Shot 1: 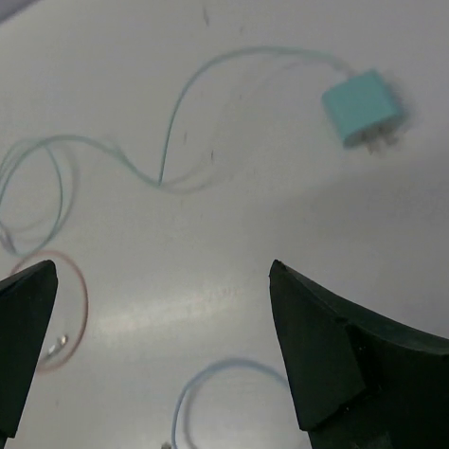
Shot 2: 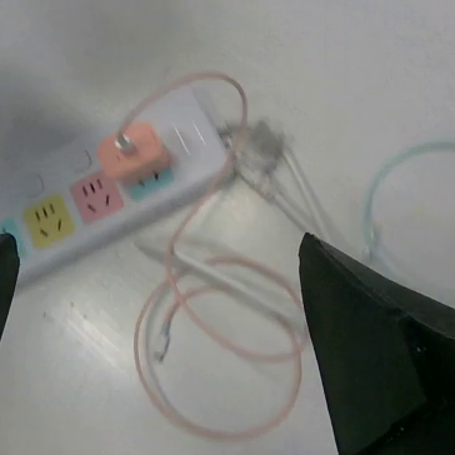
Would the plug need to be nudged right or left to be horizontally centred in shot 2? Right
